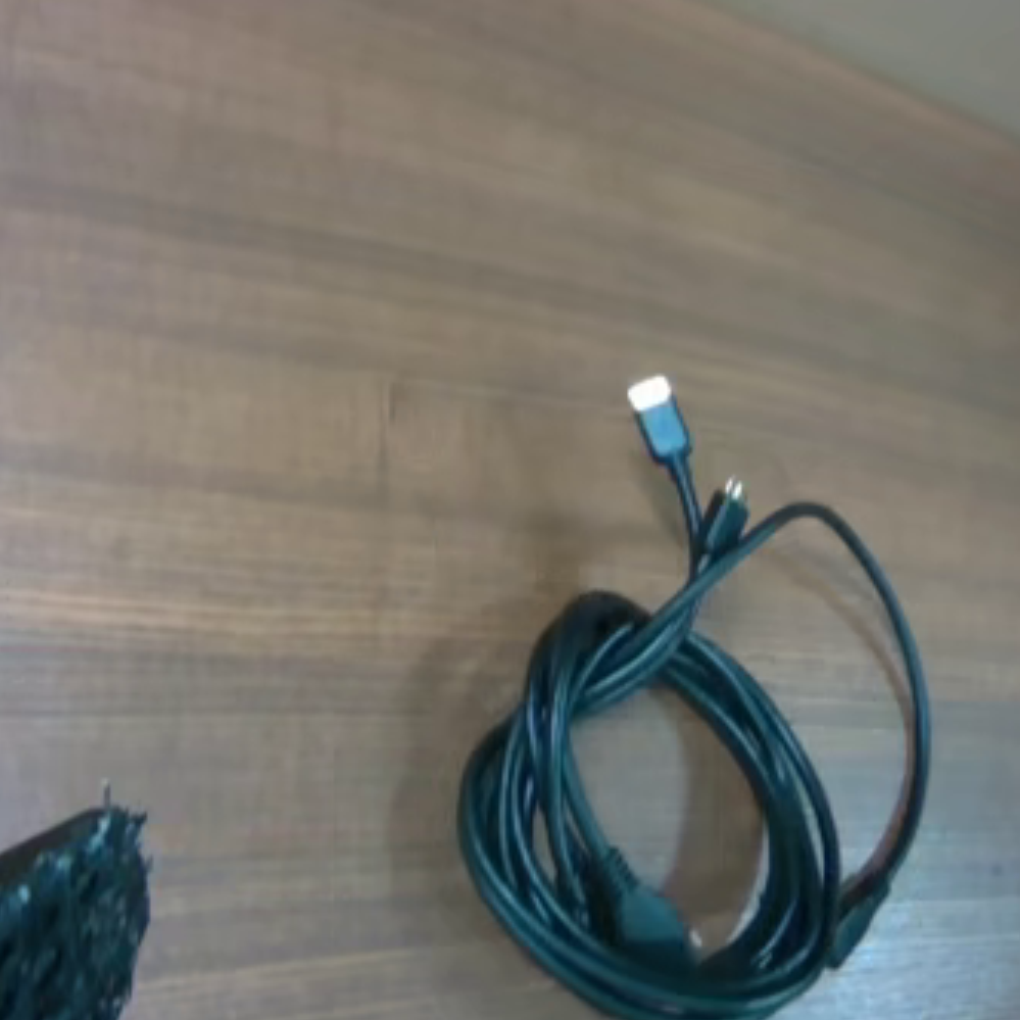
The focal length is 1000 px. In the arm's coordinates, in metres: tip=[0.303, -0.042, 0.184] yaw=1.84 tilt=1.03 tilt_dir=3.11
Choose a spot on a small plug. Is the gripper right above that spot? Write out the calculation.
Small plug: at (660, 415)
Spot straight below the gripper: (267, 985)
Offset right in the picture ≈ 0.092 m
Offset up in the picture ≈ 0.180 m
Picture right, in the arm's axes = (cos(yaw), sin(yaw)) = (cos(1.84), sin(1.84)) = (-0.266, 0.964)
Picture up, in the arm's axes = (-sin(yaw), cos(yaw)) = (-0.964, -0.266)
Move = offset right × picture right + offset up × picture up = 0.092 × (-0.266, 0.964) + 0.180 × (-0.964, -0.266) = (-0.198, 0.041) m
Target = tip + move = (0.303, -0.042) + (-0.198, 0.041) = (0.105, -0.001) m
Length of the move = √((-0.198)² + 0.041²) = 0.202 m
Lined up (within 0.02 m)? 0.202 ≥ 0.02, so no
